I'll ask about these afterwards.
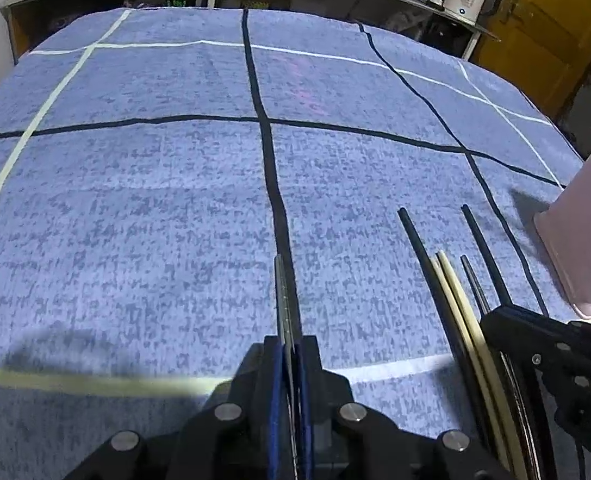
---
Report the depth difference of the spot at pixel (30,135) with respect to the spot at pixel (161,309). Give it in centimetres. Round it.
4 centimeters
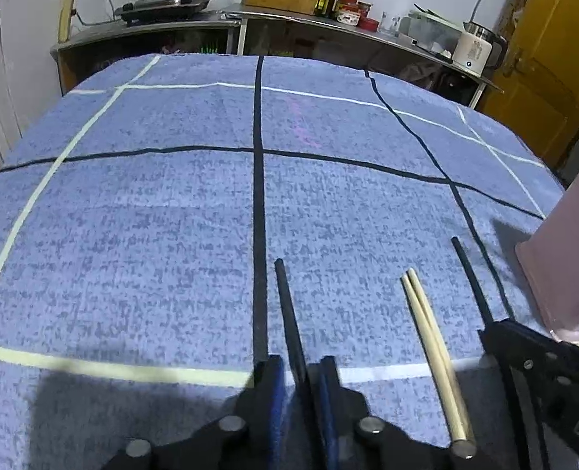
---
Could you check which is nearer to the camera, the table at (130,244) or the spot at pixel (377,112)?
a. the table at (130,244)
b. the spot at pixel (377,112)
a
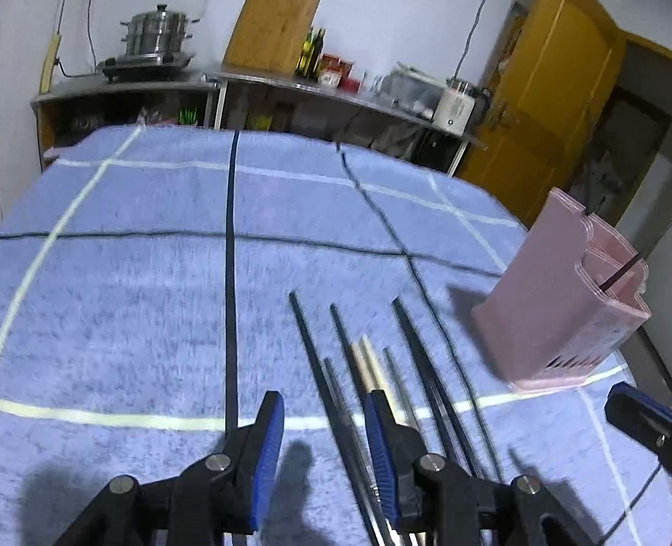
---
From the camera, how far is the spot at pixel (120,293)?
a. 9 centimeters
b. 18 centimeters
b
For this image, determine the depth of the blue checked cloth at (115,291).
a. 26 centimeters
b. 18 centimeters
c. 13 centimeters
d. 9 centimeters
b
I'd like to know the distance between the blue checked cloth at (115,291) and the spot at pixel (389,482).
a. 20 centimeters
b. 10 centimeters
a
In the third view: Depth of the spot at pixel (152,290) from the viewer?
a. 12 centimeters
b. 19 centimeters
b
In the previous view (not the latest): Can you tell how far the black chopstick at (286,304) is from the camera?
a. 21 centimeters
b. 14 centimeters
b
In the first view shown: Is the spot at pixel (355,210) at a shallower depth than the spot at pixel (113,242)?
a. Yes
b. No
b
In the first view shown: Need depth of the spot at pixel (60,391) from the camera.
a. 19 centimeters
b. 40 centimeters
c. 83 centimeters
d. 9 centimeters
d
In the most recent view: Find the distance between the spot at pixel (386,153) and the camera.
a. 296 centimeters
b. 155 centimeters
b
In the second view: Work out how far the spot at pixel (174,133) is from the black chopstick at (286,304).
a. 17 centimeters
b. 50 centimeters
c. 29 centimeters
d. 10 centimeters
a
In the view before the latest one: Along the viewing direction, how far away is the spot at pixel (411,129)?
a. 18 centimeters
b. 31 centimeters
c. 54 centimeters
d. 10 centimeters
b
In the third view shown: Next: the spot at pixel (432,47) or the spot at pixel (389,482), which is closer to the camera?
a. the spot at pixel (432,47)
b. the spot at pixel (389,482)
b
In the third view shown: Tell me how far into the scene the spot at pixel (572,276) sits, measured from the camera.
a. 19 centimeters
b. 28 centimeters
a
